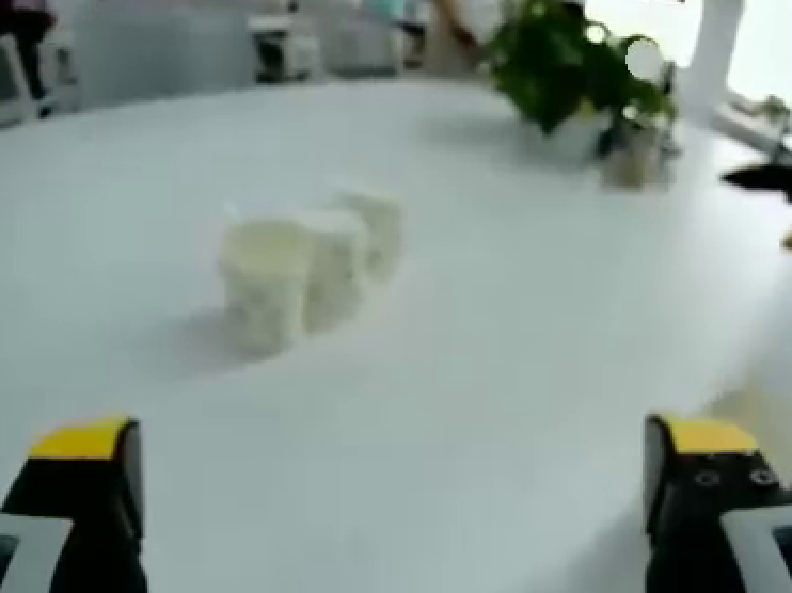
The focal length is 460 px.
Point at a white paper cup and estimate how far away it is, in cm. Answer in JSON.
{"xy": [265, 254], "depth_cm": 31.1}
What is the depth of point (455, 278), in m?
0.447
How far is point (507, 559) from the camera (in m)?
0.203
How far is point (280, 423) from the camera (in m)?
0.277
